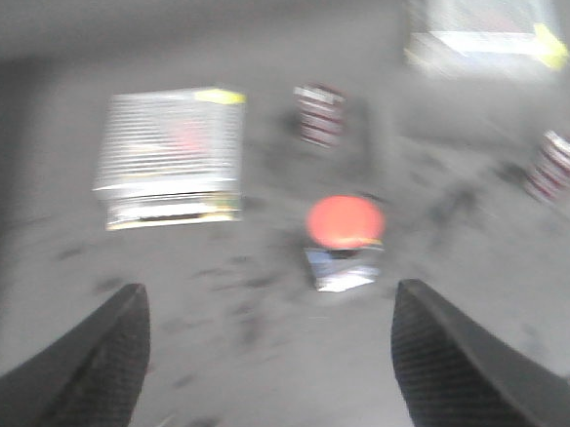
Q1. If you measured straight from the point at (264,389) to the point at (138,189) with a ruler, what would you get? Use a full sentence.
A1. Measured point to point, the point at (264,389) and the point at (138,189) are 0.182 m apart.

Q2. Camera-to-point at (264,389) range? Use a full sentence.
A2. The estimated depth of the point at (264,389) from the camera is 0.333 m.

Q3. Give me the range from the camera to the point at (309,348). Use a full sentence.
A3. Measured from the camera, the point at (309,348) is 0.347 m away.

